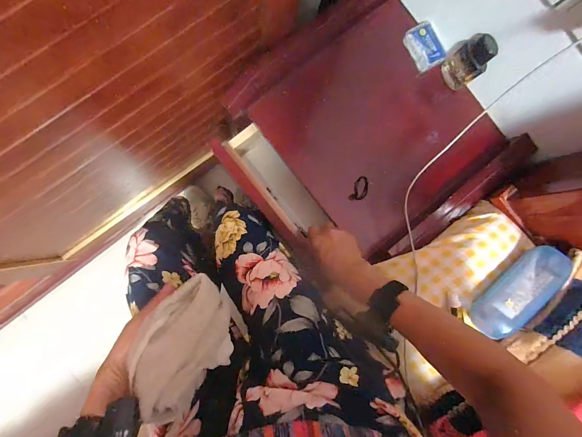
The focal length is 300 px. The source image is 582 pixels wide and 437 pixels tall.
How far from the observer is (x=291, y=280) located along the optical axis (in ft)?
1.451

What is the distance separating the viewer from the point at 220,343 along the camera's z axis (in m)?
0.364

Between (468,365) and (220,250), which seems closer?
(468,365)

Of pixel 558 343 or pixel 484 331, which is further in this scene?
pixel 484 331

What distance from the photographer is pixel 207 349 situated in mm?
336

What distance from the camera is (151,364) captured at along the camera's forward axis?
0.321 meters

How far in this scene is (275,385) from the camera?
0.387 meters

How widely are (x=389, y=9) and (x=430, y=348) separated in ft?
1.972

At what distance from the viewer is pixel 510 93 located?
563mm

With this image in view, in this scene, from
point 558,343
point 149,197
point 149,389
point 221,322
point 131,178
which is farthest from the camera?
point 131,178

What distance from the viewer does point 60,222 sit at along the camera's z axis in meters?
1.022

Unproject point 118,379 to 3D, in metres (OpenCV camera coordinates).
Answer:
(-0.207, 0.193, 0.353)

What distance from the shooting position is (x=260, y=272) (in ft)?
1.461

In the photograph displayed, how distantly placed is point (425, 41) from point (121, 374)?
0.728 metres

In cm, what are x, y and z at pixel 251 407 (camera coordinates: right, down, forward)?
(-4.9, 23.3, 36.4)

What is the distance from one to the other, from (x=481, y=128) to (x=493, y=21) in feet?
0.746

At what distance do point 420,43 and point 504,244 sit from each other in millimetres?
398

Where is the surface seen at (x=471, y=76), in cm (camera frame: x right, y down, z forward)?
(32.6, -25.6, 55.2)

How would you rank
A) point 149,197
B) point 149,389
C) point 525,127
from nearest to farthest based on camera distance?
point 149,389 < point 525,127 < point 149,197

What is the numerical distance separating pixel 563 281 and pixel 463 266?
5.20 inches

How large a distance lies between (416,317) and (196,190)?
2.530ft

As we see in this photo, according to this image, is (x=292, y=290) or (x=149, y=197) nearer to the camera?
(x=292, y=290)

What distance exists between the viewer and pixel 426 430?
0.415 m
